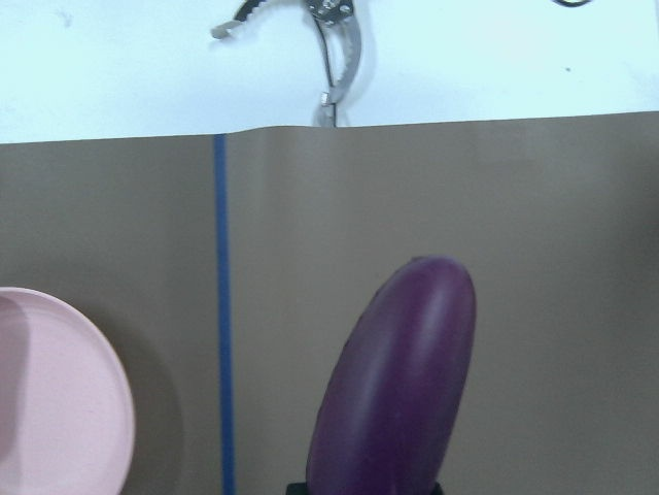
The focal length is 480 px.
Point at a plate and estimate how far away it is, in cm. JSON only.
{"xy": [67, 417], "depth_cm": 37.5}
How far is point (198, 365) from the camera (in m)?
0.372
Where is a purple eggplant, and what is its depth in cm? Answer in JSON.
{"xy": [387, 411], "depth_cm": 12.2}
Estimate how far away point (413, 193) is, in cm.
36.9
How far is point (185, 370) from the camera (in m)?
0.372
